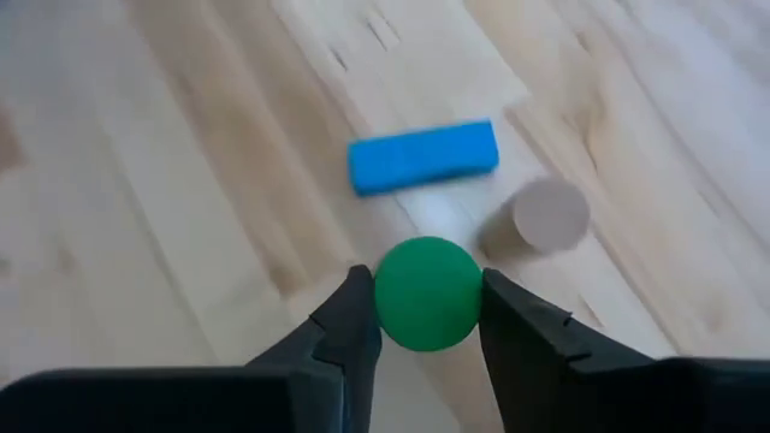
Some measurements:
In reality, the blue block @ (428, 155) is 2.7 cm wide.
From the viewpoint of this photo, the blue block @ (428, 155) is 20.3 cm away.
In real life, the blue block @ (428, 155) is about 7.8 cm long.
